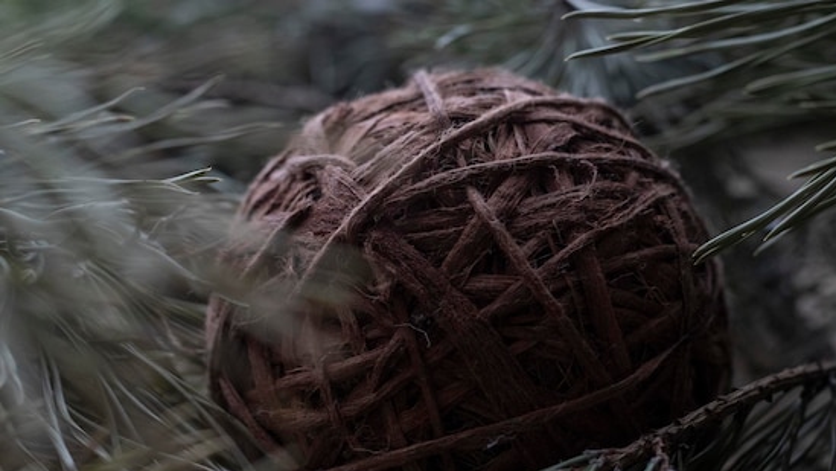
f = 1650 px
the brown yarn ball at (463,294) distance to camera: 244 mm
